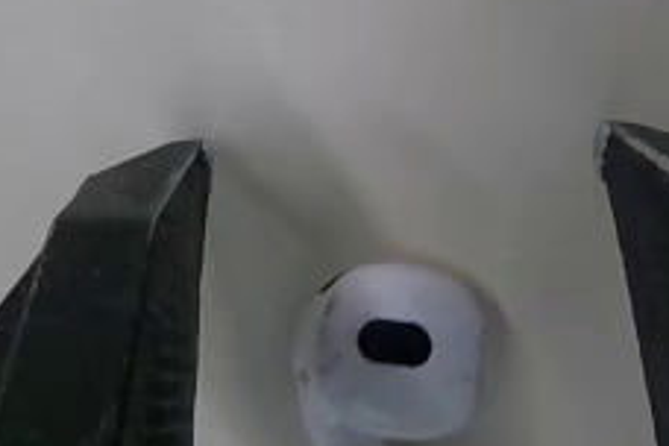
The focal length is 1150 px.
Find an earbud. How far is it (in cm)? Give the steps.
Pixel: (391, 338)
Edge pixels: (300, 399), (458, 430)
Size in the image = sqrt((458 - 300)^2 + (430 - 399)^2) = 161 px
Actual size ≈ 1.4 cm
Depth = focal length * actual size / size in the image = 1150 * 1.4 / 161 = 10.0 cm
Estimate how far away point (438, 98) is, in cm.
10.3
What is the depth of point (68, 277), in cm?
7.5
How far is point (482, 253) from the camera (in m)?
0.10
